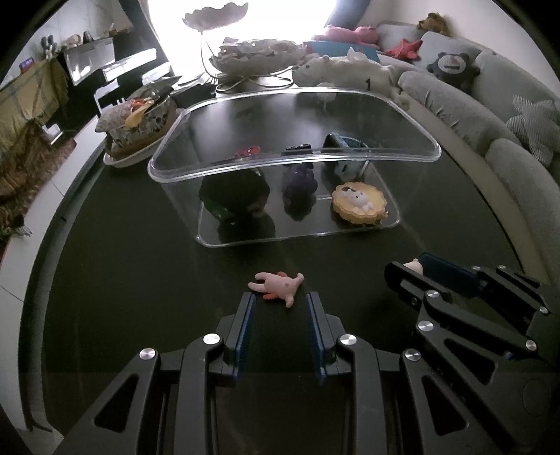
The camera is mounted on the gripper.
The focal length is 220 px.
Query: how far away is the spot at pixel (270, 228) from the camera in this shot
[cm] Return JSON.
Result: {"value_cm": 21.1}
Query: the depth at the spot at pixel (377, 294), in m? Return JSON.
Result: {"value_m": 0.168}
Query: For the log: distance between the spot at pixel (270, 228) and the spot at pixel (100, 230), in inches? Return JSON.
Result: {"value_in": 10.0}
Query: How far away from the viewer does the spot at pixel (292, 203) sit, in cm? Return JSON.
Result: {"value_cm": 22.5}
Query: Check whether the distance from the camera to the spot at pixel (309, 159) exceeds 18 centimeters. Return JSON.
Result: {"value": false}
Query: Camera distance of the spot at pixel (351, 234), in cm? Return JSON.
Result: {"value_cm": 20.3}
